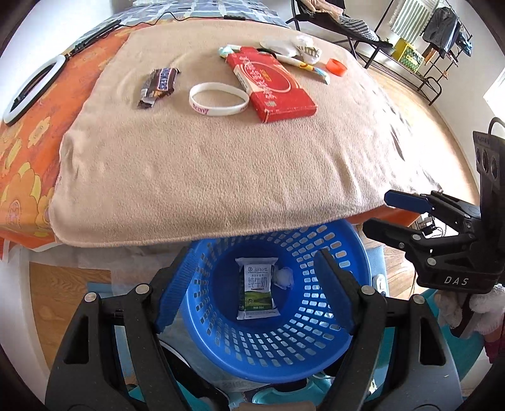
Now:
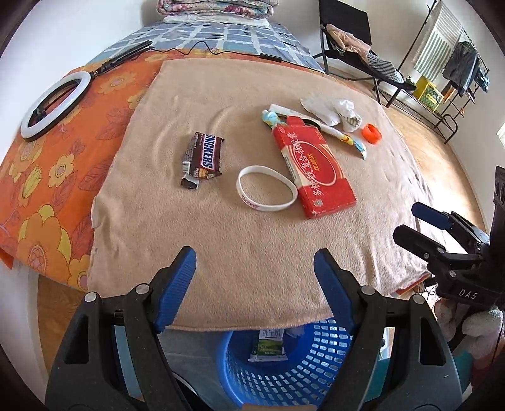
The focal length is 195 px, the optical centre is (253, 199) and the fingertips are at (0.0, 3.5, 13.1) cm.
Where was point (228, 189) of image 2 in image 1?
[181, 103]
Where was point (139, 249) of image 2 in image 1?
[96, 165]
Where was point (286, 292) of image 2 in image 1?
[241, 189]
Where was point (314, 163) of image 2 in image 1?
[266, 76]
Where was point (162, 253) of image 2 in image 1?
[115, 164]
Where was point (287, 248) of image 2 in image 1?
[240, 146]
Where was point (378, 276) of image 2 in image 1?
[357, 184]
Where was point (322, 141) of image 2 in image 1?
[276, 63]
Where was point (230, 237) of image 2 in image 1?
[180, 140]
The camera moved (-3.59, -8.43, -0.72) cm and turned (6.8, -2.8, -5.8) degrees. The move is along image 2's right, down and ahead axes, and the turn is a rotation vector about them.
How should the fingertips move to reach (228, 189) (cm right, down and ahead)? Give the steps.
Same point in image 1: (181, 103)
Lens distortion: too large to triangulate
Estimated depth ≈ 22.3 cm
Right of the camera = (x - centre x) × depth / focal length = (228 - 253) × 22.3 / 195 = -2.9 cm
Down from the camera = (y - centre y) × depth / focal length = (189 - 199) × 22.3 / 195 = -1.1 cm
From the fingertips = (right, down, depth) - fingertips = (-2.9, -1.1, 22.3) - (0.0, 3.5, 13.1) = (-2.9, -4.6, 9.2) cm
If I closed now, would that point be between the fingertips? no
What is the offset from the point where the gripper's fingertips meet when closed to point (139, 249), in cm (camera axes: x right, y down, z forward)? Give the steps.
Same point in image 1: (96, 165)
Lens distortion: too large to triangulate
Estimated depth ≈ 17.0 cm
Right of the camera ≈ -11.6 cm
Down from the camera ≈ 5.1 cm
From the fingertips = (right, down, depth) - fingertips = (-11.6, 5.1, 17.0) - (0.0, 3.5, 13.1) = (-11.6, 1.6, 3.9) cm
If I closed now, would that point be between the fingertips? no
